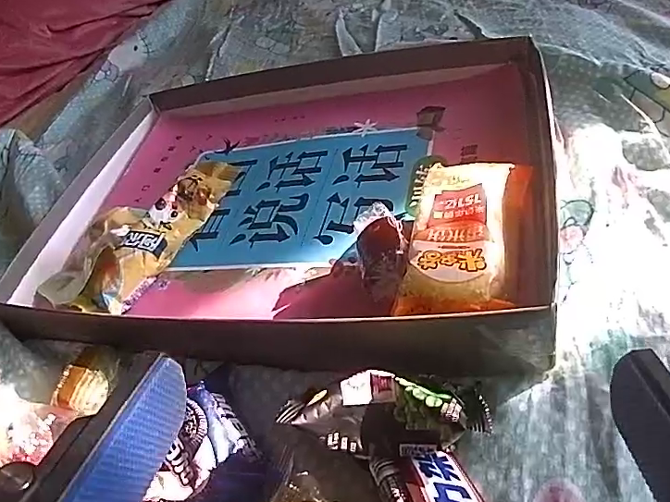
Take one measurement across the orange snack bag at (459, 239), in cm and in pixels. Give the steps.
Real size ≈ 4.2 cm
Opposite edges: (411, 236), (512, 244)
Apparent size = √((512 - 411)² + (244 - 236)²) = 101 px
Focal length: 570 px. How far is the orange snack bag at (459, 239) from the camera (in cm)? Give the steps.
Depth = focal length · real size / apparent size = 570 · 4.2 / 101 = 23.7 cm
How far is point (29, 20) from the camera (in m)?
0.629
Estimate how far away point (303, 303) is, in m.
0.257
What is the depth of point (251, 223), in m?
0.313
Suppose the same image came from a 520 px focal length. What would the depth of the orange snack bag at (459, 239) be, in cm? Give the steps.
Depth = focal length · real size / apparent size = 520 · 4.2 / 101 = 21.6 cm
